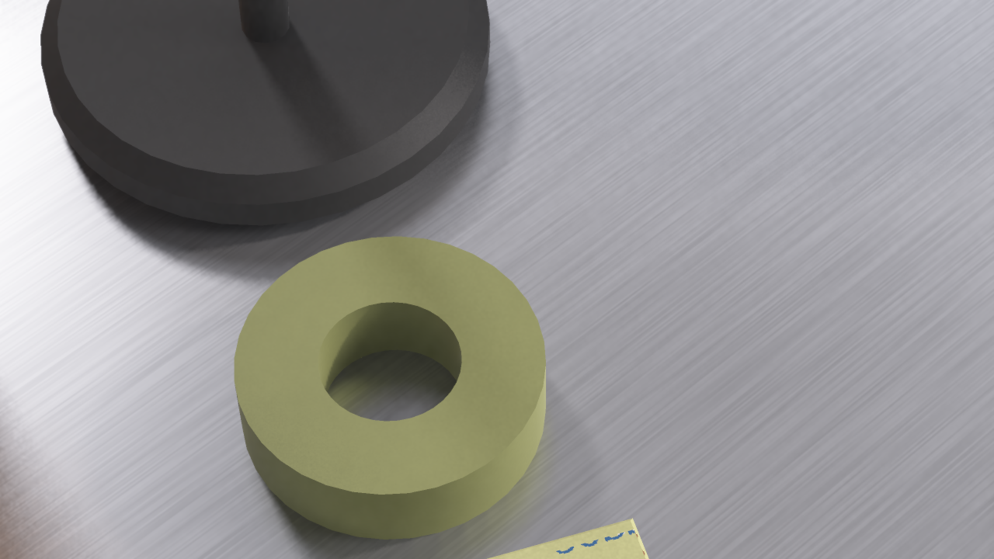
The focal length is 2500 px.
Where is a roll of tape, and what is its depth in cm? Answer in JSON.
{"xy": [404, 456], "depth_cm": 54.0}
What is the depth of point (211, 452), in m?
0.563
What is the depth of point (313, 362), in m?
0.555
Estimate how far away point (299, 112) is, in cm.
59.9
